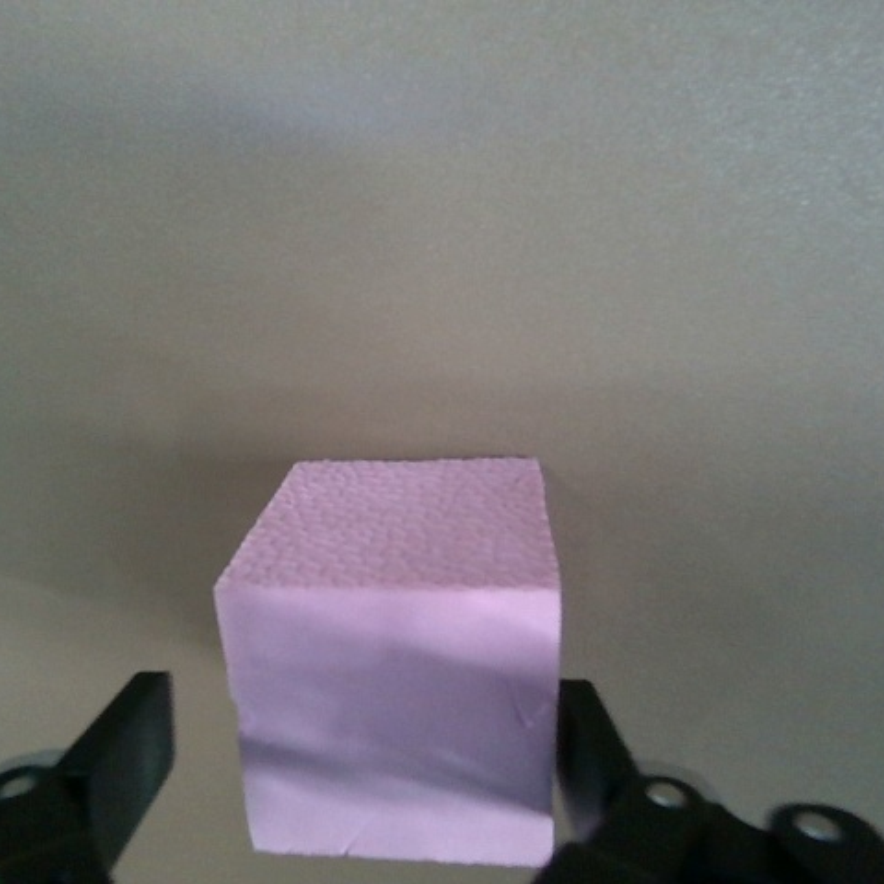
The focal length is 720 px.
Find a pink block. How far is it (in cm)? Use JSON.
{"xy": [389, 593], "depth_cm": 11.6}
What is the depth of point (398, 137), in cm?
14.4
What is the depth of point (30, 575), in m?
0.196
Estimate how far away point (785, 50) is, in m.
0.131
